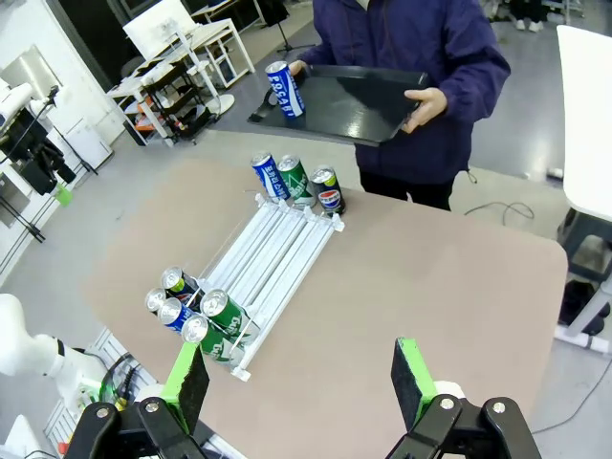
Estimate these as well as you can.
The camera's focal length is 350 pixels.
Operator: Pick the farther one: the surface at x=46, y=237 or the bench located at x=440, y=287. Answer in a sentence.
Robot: The surface at x=46, y=237 lies farther out.
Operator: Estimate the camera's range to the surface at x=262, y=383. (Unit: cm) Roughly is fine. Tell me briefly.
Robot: Close to 59 centimeters.
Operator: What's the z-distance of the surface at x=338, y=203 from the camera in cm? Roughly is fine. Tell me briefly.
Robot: 73 centimeters from the camera.
